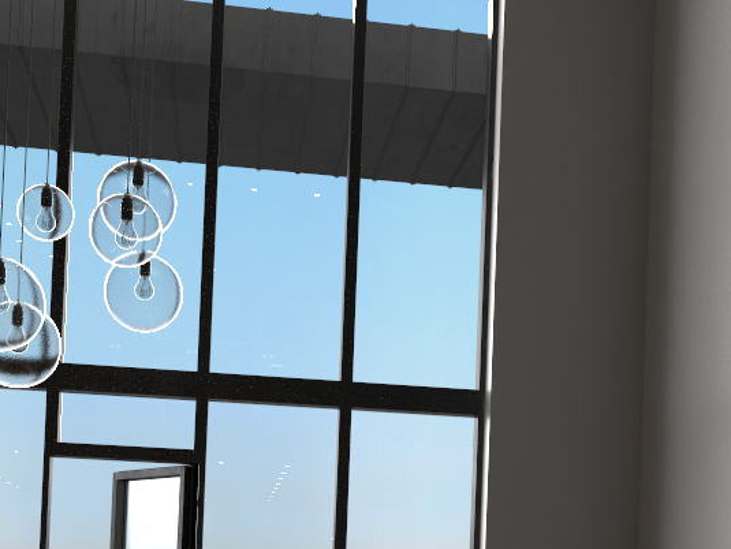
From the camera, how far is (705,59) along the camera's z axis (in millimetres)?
6985

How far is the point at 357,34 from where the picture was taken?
7.86 m

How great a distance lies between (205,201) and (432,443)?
6.49 ft

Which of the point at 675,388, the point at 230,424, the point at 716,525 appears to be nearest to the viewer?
the point at 716,525

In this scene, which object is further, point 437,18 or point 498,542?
point 437,18

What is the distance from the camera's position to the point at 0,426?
23.3 feet

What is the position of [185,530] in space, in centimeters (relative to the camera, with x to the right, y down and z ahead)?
(-108, 150, 704)

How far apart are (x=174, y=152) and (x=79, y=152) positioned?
551 mm

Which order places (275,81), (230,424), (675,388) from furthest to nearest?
(275,81)
(230,424)
(675,388)

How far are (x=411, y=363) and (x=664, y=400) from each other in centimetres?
156

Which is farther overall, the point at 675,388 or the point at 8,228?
the point at 8,228

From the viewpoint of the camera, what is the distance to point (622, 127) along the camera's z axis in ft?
25.4

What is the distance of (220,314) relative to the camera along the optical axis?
742 centimetres

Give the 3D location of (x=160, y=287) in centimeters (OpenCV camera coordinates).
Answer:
(-62, 4, 372)

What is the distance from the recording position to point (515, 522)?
277 inches

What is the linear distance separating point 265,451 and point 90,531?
58.3ft

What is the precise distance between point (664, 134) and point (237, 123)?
258 centimetres

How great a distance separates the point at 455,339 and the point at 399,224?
2.58ft

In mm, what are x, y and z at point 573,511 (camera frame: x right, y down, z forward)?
(1257, 1402, 7103)

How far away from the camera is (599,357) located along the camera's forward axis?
737cm

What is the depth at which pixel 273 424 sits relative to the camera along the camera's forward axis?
23.9 ft

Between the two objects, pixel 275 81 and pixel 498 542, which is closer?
pixel 498 542

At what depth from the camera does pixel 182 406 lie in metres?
7.25
